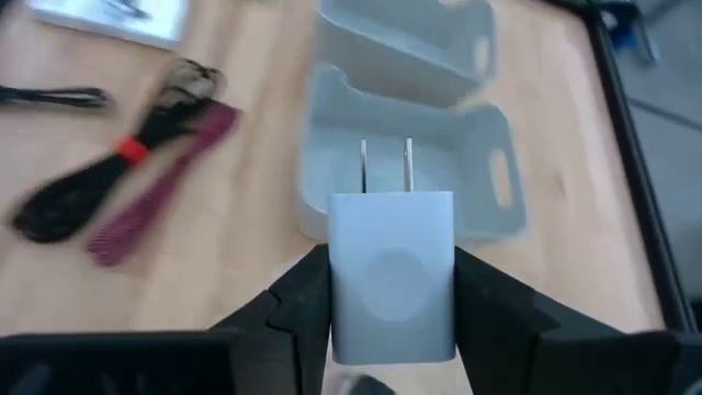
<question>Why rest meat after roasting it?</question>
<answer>Resting lets the juices settle so the meat stays moist when cut.</answer>
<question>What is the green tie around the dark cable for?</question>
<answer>The tie is red, not green; it seems to hold the cable bundled.</answer>
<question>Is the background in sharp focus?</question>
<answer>No, the background looks blurry.</answer>
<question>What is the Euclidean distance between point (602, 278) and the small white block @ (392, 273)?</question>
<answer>Best guess: 16.6 inches.</answer>
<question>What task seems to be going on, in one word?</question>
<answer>Sorting</answer>
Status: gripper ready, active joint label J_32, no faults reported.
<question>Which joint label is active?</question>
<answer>The active joint label is J_32.</answer>
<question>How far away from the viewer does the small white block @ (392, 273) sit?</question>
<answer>Approximately 3.4 inches.</answer>
